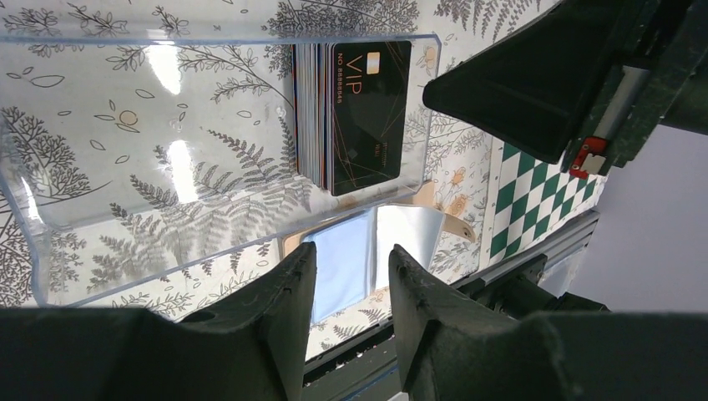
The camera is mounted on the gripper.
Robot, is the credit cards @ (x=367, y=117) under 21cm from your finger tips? Yes
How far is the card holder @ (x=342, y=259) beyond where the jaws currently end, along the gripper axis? 7.9cm
